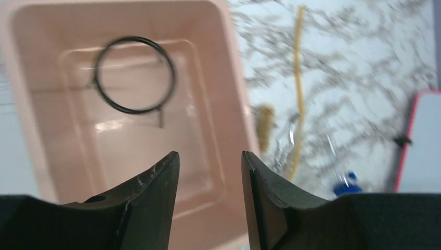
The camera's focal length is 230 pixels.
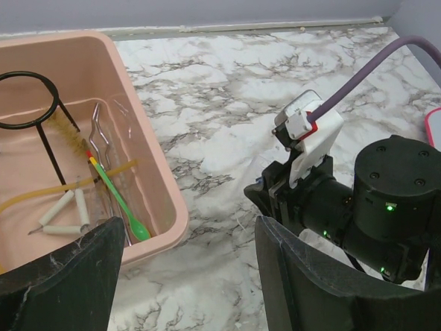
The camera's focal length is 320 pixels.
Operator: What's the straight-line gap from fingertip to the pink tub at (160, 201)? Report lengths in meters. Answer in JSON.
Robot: {"result_m": 0.205}
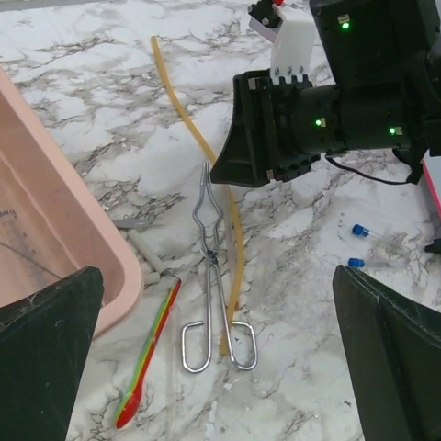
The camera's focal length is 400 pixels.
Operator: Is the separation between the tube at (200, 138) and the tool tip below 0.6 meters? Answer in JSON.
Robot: {"result": true}
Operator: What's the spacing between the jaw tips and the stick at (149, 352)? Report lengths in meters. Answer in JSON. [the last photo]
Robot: {"result_m": 0.256}
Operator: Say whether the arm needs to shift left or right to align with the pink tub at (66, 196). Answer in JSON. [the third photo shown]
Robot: {"result": "left"}
